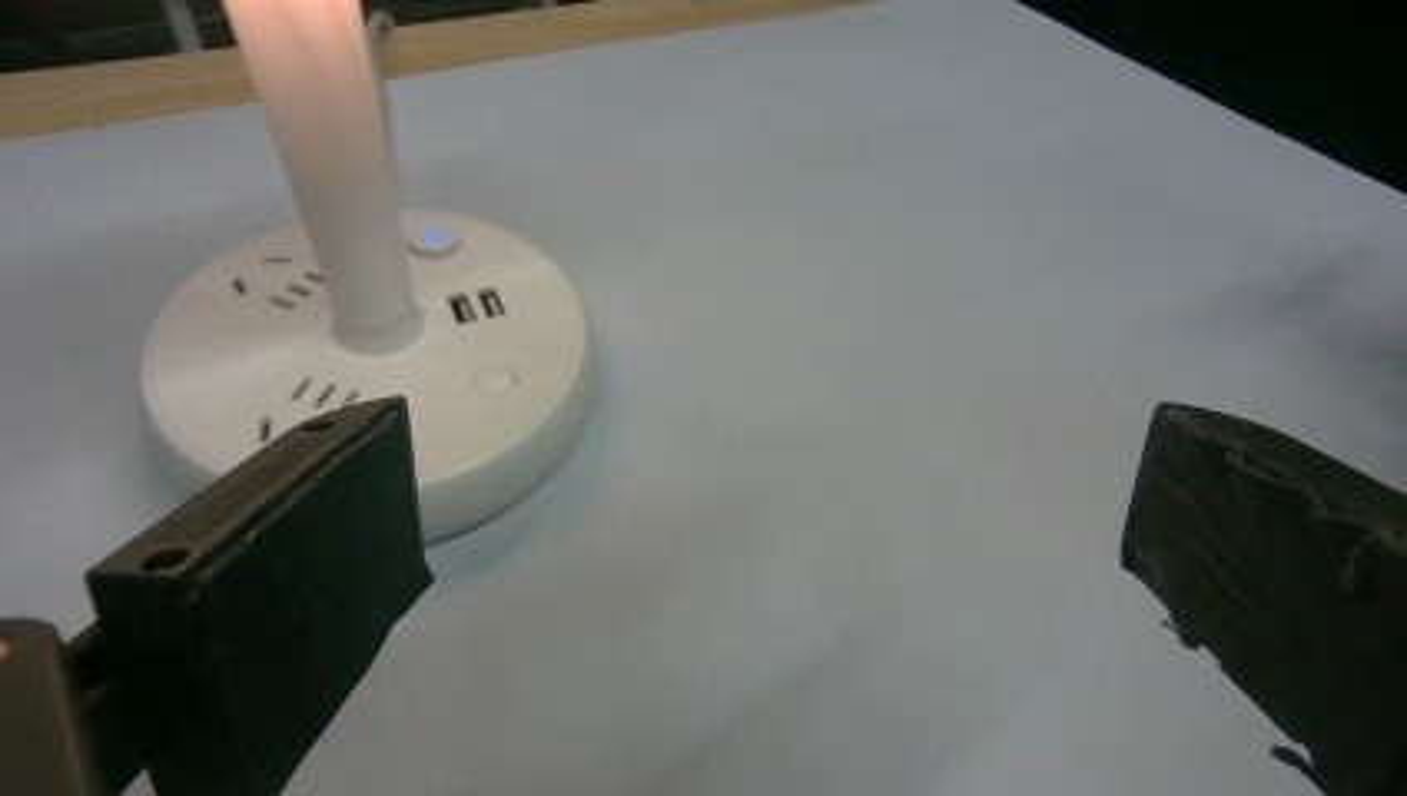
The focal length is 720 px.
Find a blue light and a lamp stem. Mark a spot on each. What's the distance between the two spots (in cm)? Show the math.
Blue light: pixel (429, 237), depth ~ 22.6 cm
Lamp stem: pixel (343, 164), depth ~ 15.5 cm
Offset in the image plane ~ 0.8 cm
Depth offset = 22.6 - 15.5 = 7.1 cm
Total distance = sqrt(offset in the image plane**2 + depth offset**2) = sqrt(0.8**2 + 7.1**2) = 7.1 cm
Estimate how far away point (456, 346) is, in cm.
20.0
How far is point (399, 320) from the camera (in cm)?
19.2
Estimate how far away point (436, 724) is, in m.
0.164
